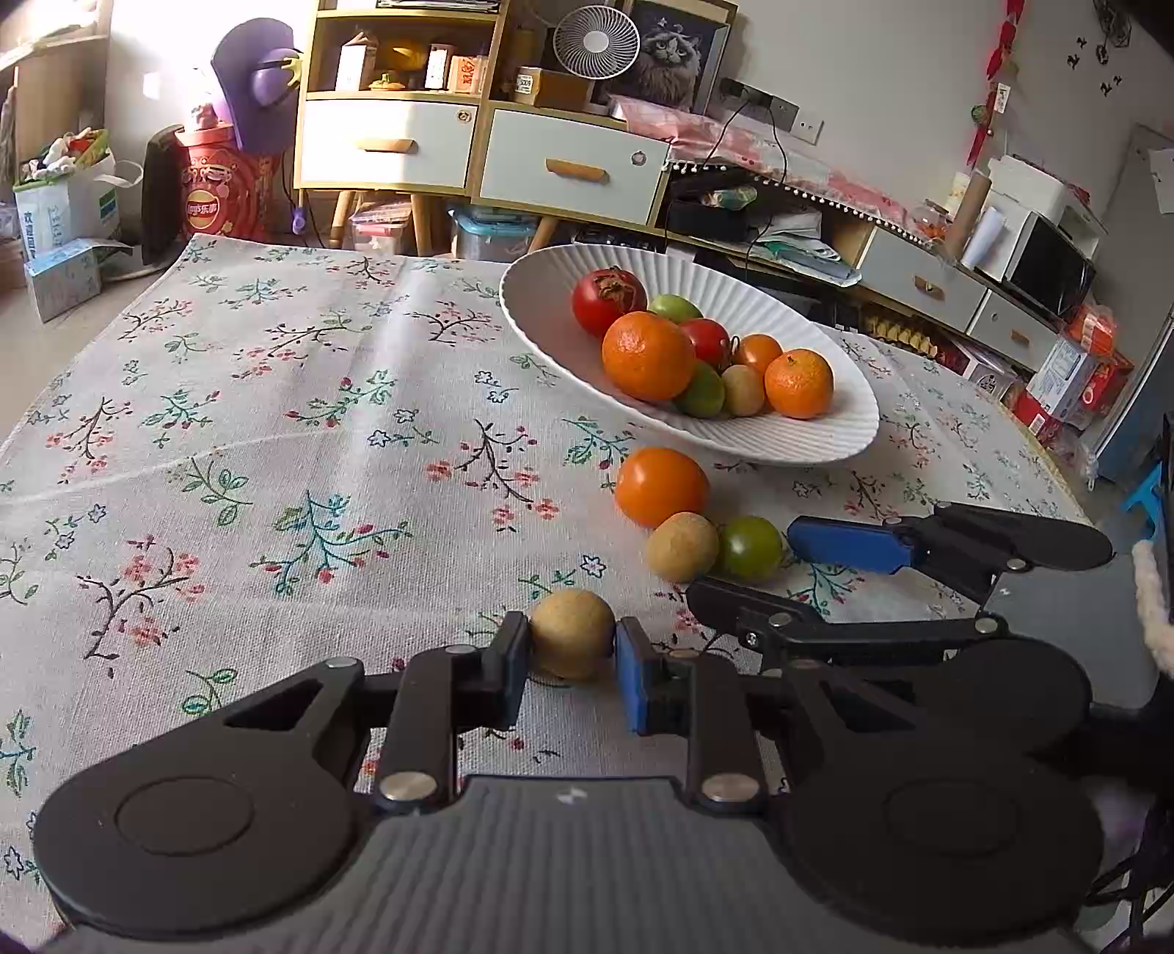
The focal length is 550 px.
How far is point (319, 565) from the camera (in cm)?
17.1
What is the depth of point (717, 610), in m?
0.174
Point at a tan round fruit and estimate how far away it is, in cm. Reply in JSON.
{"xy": [573, 643], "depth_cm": 14.5}
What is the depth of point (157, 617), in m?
0.138
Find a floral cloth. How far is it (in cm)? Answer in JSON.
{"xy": [294, 439], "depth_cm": 20.6}
